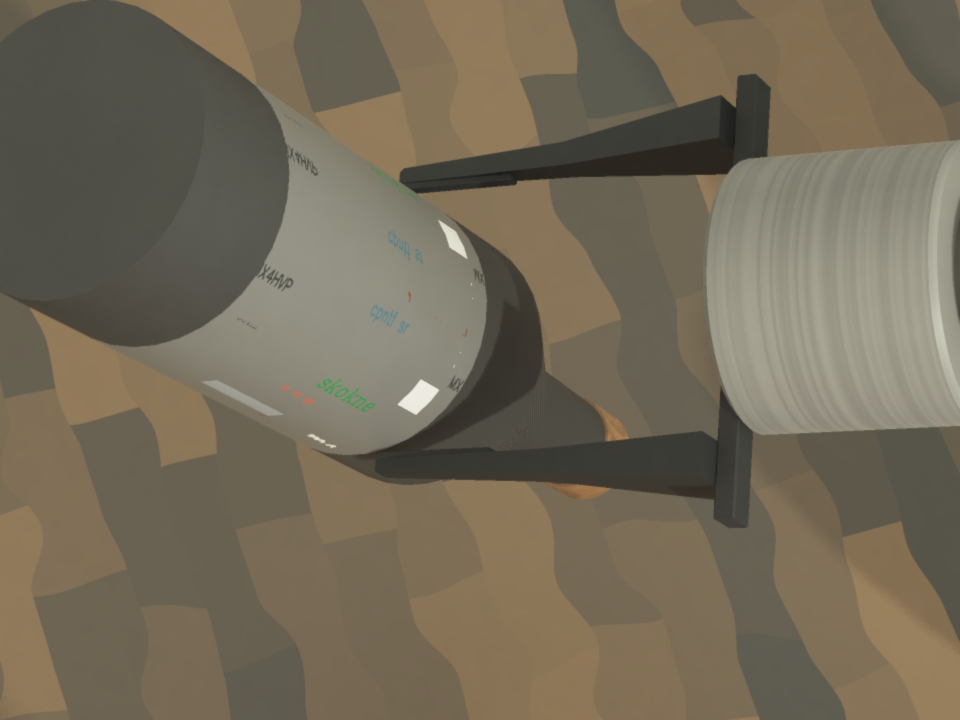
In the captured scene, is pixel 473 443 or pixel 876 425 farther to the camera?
pixel 473 443

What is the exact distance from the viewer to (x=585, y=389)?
1.137 meters

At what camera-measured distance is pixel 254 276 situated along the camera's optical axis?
769 mm

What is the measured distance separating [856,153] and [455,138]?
0.401m

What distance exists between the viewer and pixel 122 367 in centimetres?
114.2

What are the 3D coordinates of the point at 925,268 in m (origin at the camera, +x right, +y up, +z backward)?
(0.109, 0.022, -0.773)

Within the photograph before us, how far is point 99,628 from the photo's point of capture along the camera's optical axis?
1089mm

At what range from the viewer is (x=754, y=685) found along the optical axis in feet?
3.535

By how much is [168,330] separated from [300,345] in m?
0.044

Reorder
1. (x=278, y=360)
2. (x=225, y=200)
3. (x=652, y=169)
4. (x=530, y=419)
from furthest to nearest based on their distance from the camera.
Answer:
(x=530, y=419), (x=652, y=169), (x=278, y=360), (x=225, y=200)

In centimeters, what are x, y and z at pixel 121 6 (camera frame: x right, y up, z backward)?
(-8.6, 8.5, -75.9)

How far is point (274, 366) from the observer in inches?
31.60

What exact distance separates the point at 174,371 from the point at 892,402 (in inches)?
7.14

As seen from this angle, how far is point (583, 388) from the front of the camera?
1.137 metres

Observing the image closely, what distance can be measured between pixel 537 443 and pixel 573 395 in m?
0.028

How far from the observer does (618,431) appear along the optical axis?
100.0 cm

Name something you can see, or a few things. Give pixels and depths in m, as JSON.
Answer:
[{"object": "bottle", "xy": [259, 253], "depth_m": 0.766}]

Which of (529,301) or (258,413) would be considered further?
(529,301)
